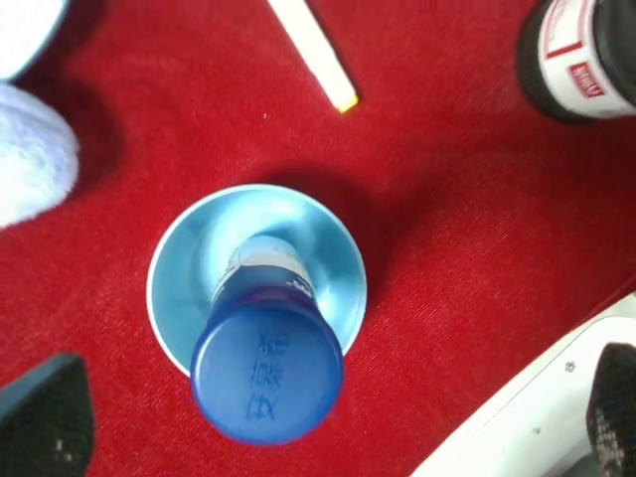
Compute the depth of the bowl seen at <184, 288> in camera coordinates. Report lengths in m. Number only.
0.355
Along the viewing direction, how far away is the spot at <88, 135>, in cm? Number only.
35.0
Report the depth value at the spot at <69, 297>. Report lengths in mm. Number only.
361
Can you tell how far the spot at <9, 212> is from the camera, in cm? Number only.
31.0
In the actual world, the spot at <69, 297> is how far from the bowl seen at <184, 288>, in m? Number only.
0.070
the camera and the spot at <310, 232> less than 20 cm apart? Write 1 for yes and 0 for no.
0
